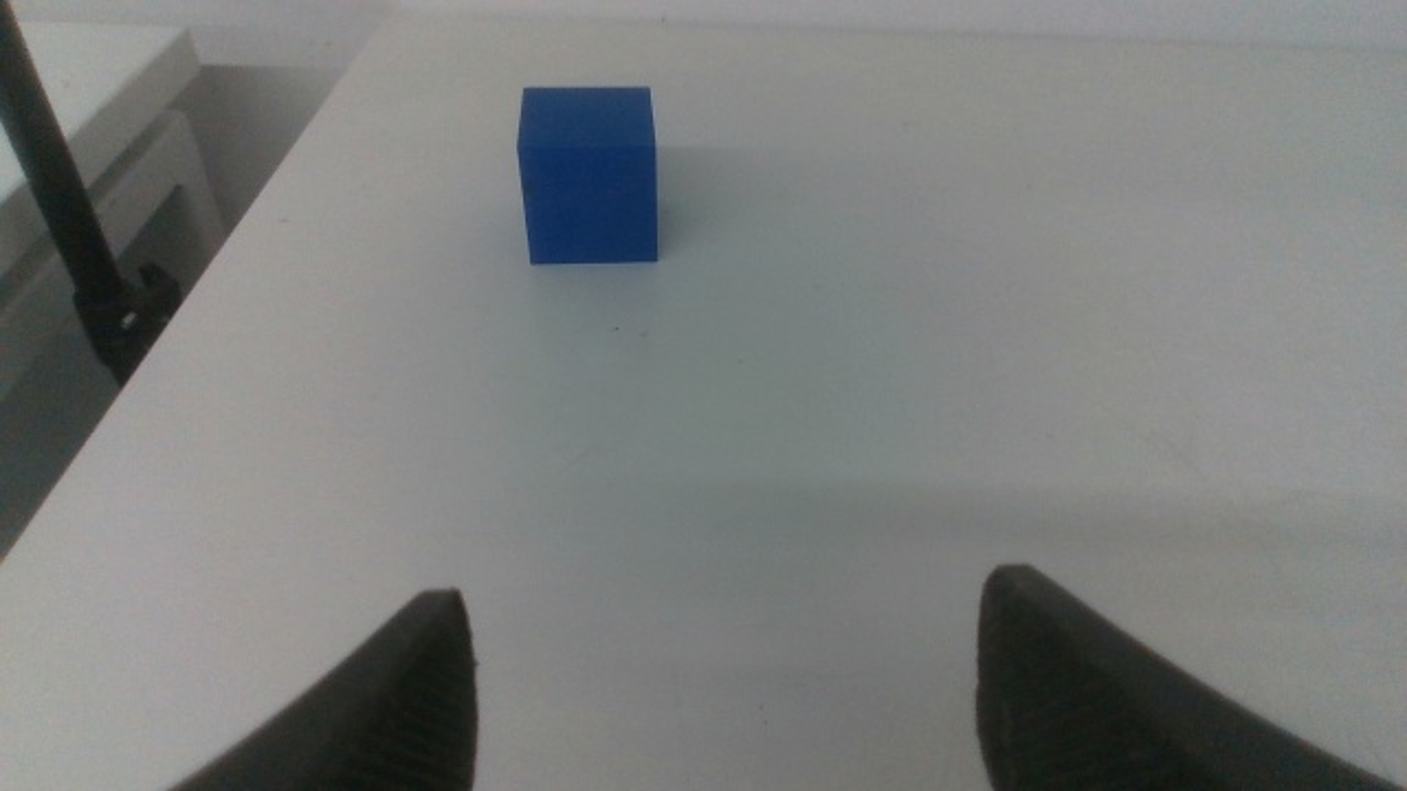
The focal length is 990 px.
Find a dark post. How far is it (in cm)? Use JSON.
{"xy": [64, 220], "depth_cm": 43.3}
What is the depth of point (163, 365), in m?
0.338
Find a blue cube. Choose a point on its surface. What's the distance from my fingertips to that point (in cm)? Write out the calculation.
Where the fingertips would meet: pixel (745, 639), depth ≈ 11.9 cm
Blue cube: pixel (588, 174), depth ≈ 36.9 cm
Ahead = object depth − fingertip depth = 36.9 − 11.9 = 25.0 cm
Right of the fingertips ≈ -5.1 cm
Down from the fingertips ≈ -11.2 cm
Total distance = √(ahead² + right² + down²) = √(25.0² + (-5.1)² + (-11.2)²) = 27.9 cm
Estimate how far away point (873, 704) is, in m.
0.244
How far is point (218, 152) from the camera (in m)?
0.654
